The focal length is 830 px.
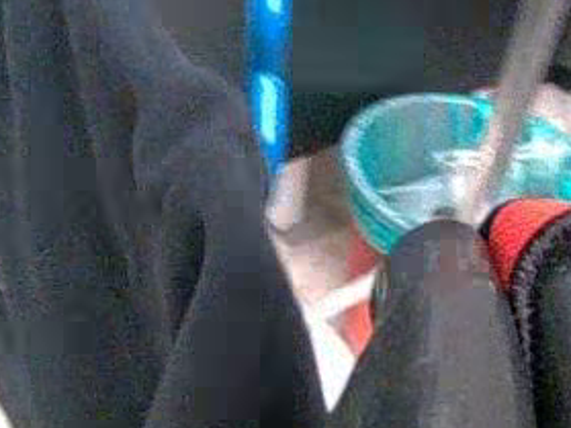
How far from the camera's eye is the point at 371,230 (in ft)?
2.636

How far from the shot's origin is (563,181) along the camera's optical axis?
777mm

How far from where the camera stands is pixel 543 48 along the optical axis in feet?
1.772

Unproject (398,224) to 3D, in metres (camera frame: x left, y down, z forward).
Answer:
(-0.106, 0.009, 0.760)

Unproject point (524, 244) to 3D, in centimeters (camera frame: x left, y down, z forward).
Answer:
(-2.2, 0.3, 7.5)

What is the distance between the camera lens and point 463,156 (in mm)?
912

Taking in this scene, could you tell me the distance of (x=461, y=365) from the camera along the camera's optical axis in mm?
62

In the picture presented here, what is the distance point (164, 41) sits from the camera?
166mm

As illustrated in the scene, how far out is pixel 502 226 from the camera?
0.082 metres

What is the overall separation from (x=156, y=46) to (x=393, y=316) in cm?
10.7

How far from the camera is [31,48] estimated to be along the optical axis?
0.189m

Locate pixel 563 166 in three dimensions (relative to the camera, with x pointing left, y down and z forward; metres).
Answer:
(-0.271, -0.047, 0.782)

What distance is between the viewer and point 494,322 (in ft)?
0.217
